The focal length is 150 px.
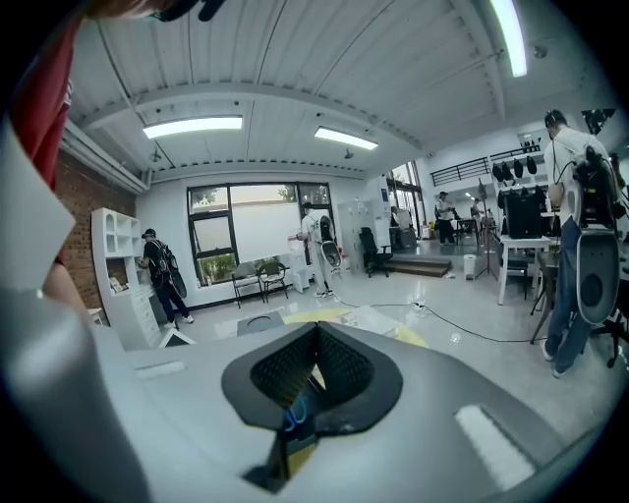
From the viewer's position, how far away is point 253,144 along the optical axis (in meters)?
2.158

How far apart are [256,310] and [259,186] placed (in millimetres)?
2651

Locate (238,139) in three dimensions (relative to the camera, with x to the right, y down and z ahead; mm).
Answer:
(-1279, -1779, 1897)

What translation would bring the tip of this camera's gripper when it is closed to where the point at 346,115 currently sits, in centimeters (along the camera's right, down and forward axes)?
(40.0, -185.6, 146.6)

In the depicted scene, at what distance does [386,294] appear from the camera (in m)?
2.143

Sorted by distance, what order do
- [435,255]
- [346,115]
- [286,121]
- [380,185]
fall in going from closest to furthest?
[346,115] → [286,121] → [435,255] → [380,185]

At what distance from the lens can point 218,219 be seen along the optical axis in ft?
9.220

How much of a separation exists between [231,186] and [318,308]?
3.069 m

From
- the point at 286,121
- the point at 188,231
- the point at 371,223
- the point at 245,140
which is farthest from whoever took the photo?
the point at 371,223

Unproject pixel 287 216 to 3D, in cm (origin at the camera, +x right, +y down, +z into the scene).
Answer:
(-71.6, -77.1, 345.9)

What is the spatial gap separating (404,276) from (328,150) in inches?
118.53

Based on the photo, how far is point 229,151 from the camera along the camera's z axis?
2158 millimetres

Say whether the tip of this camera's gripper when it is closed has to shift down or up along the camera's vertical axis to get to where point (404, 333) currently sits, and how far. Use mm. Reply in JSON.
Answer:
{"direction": "down", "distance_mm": 204}

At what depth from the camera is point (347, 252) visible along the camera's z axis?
11.795 ft

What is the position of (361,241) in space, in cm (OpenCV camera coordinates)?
(98.8, -16.8, 324.1)

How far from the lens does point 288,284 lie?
309.6cm

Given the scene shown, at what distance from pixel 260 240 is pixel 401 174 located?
4.919 meters

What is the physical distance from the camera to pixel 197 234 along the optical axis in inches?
103.64

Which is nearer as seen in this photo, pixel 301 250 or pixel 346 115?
pixel 346 115

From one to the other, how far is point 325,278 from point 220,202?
2.710m

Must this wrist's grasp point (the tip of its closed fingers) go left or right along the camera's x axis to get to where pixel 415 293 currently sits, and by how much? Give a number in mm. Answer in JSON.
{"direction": "right", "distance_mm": 1488}

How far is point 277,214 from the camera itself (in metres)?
3.354

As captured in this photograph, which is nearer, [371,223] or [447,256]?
[447,256]

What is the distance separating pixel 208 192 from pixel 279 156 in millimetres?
1703

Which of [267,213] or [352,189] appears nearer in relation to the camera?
[267,213]

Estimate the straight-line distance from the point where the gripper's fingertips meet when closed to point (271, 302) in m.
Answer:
2.707

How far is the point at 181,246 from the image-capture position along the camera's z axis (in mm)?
2346
